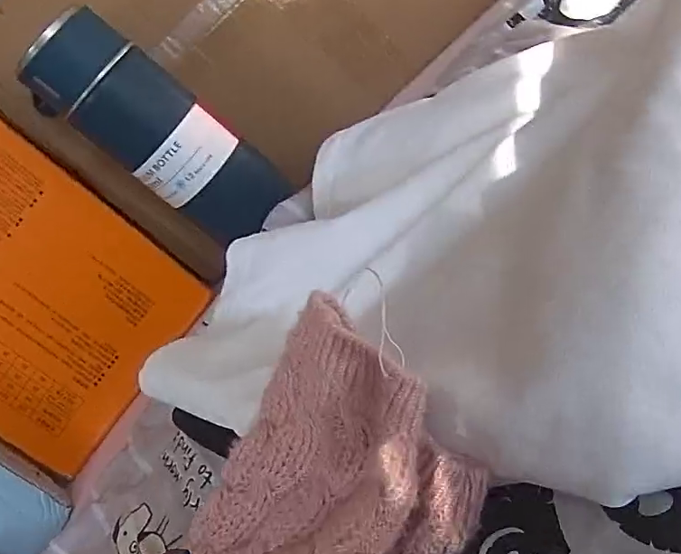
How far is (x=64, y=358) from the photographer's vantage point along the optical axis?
1.575 ft

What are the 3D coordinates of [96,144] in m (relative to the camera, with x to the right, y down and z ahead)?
(-0.158, -0.091, 0.417)

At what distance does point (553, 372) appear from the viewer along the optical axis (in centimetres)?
16.7

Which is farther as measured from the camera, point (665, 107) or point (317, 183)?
point (317, 183)

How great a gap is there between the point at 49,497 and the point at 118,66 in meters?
0.305

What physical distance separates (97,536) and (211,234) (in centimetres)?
21.0

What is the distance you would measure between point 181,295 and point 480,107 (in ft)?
0.950

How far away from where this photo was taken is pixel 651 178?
0.173 metres

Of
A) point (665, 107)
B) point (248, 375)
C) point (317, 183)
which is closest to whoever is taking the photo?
point (665, 107)

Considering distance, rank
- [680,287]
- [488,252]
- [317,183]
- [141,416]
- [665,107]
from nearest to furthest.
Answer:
[680,287] < [665,107] < [488,252] < [317,183] < [141,416]

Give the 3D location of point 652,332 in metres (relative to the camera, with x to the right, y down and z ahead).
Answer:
(0.078, 0.012, 0.156)

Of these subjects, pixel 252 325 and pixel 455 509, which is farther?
pixel 252 325

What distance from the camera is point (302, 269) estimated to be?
0.294 metres

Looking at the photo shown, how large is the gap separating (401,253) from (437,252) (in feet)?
0.060

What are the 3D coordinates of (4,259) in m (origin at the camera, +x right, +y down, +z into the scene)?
(-0.243, -0.021, 0.450)

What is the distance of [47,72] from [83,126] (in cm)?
4.4

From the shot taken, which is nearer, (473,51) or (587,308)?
(587,308)

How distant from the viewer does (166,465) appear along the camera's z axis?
32.5 cm

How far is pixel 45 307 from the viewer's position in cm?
46.8

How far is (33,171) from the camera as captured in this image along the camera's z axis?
0.444 meters

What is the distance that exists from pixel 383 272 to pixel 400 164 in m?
0.073

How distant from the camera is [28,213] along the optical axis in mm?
450

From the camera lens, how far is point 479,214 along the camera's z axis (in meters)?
0.242
